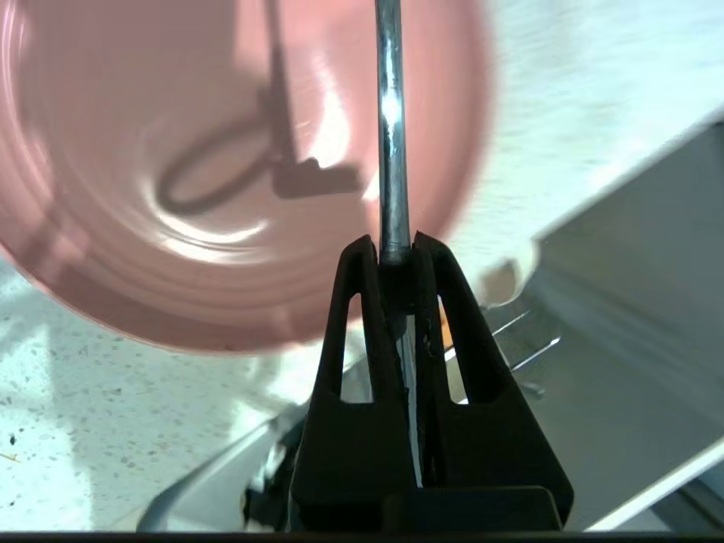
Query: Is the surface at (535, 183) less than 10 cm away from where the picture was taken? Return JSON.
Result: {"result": false}
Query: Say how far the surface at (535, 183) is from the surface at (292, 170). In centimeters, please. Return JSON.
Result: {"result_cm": 11.3}
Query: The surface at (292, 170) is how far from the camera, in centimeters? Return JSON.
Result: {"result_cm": 21.3}
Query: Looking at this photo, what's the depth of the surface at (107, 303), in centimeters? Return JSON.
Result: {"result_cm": 19.6}
